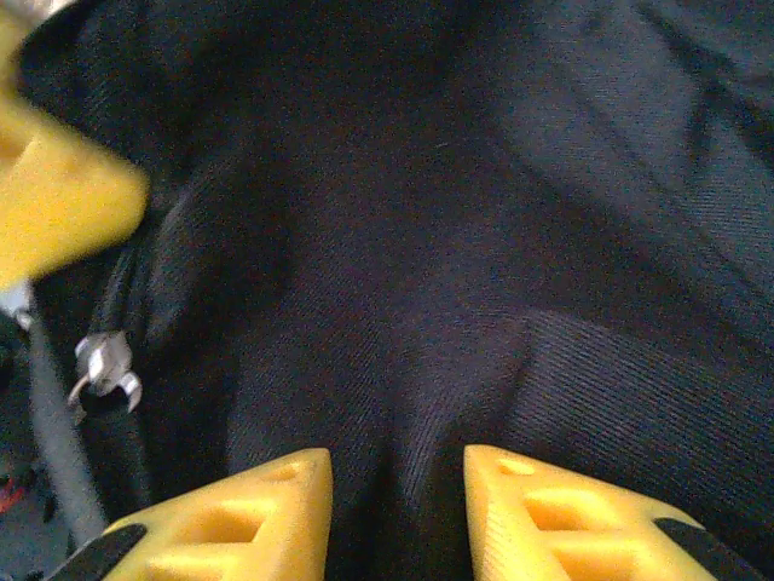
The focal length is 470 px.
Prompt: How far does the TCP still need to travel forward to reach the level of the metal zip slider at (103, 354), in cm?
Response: Approximately 2.4 cm.

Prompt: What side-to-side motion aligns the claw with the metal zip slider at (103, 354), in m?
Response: 0.068 m to the left, roughly.

